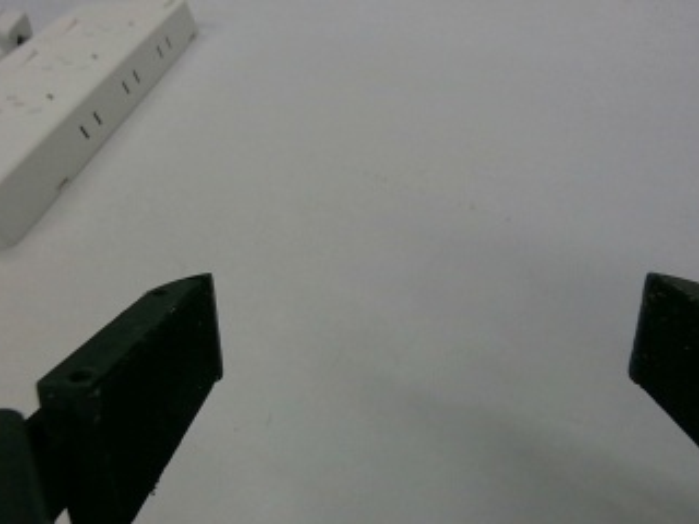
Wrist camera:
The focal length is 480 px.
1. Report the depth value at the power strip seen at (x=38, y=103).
Looks like 25.3 cm.
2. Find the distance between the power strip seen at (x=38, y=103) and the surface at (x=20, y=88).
It comes to 2.9 cm.
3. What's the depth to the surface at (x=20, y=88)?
I'd say 27.0 cm.
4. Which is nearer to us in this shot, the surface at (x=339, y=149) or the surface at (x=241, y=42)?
Closer: the surface at (x=339, y=149)
